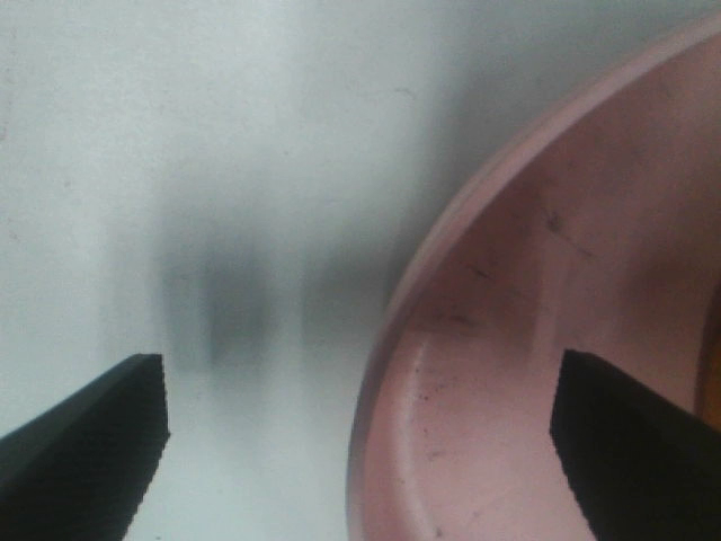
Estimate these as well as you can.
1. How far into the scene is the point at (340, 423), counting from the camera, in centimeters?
14.3
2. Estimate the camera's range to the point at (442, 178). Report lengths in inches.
5.0
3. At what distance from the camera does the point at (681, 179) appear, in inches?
4.9
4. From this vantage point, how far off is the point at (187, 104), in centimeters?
12.0
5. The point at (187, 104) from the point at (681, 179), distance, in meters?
0.108
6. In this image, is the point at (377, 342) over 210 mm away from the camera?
no
